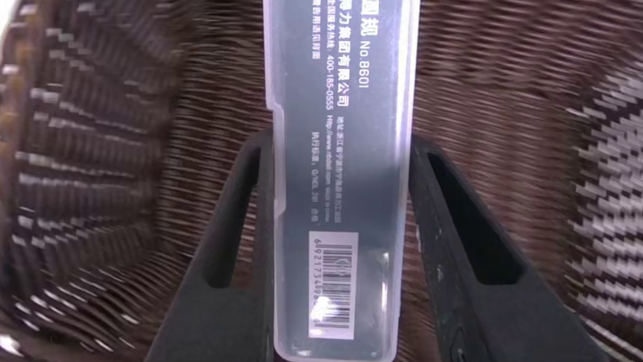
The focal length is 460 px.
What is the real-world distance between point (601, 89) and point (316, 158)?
0.194 metres

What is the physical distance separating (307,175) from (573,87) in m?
0.197

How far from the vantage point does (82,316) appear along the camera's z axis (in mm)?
170

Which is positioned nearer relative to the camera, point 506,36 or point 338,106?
point 338,106

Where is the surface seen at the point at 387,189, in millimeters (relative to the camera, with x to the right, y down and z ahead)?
(21, 3, 148)

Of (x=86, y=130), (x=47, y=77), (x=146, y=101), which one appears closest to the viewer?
(x=47, y=77)

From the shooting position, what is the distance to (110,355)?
0.153 metres

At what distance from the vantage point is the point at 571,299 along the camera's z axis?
0.841ft

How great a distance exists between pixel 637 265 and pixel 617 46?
0.107m

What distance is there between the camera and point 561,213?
0.869 feet

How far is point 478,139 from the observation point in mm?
268

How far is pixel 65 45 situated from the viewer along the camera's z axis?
0.172 metres

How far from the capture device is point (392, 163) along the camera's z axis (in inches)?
5.74

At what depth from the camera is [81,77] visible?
0.605ft

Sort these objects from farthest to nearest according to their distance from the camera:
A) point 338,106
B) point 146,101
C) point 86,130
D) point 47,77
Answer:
point 146,101, point 86,130, point 47,77, point 338,106

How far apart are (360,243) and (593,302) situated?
0.164 m

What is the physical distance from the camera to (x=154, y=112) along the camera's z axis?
0.239 m

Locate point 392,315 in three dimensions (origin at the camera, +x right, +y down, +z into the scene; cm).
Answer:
(2.4, 4.6, 16.0)

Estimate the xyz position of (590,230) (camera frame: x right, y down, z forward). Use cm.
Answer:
(14.7, 2.7, 25.5)

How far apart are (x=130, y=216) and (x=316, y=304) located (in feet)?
0.398

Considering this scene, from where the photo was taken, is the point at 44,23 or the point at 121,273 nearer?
the point at 44,23

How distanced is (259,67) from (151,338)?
157mm

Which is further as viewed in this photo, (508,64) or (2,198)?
(508,64)
